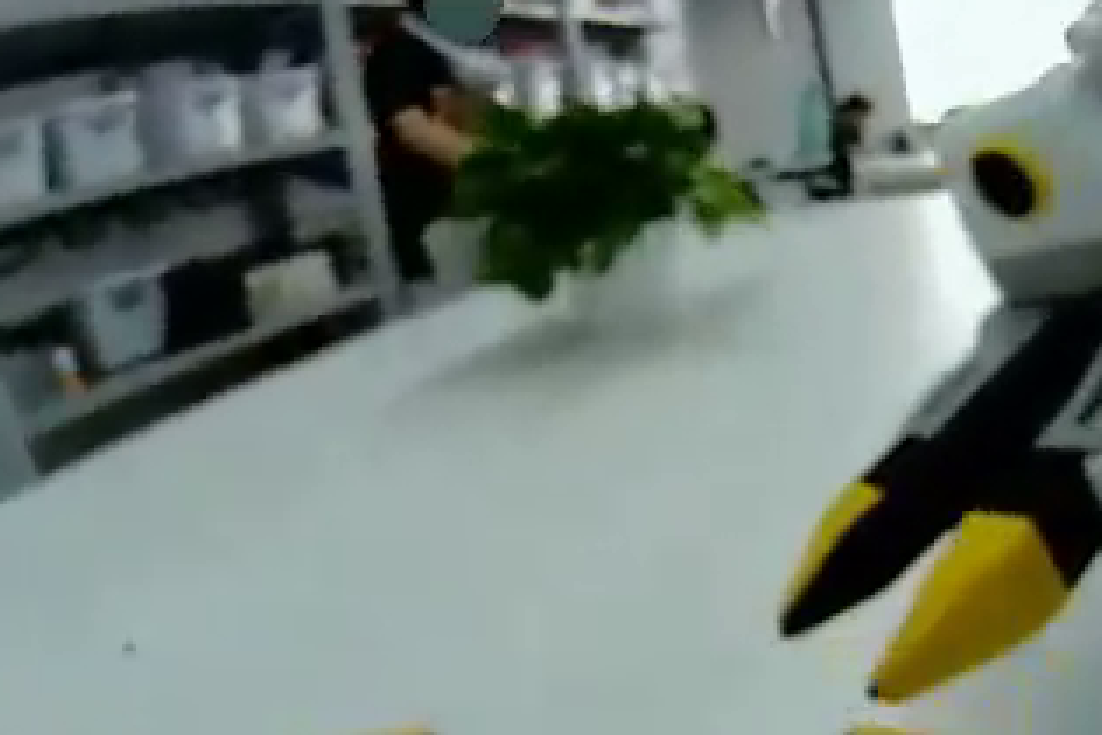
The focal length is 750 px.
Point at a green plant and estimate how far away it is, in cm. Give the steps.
Pixel: (564, 194)
Endpoints: (473, 220), (709, 132)
Size in pixels = √((709 − 473)² + (220 − 132)²) = 252 px
True size ≈ 28.1 cm
Depth = focal length × true size / size in pixels = 750 × 28.1 / 252 = 83.6 cm
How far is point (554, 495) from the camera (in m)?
0.485
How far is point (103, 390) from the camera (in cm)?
170.2
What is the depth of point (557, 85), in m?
3.603
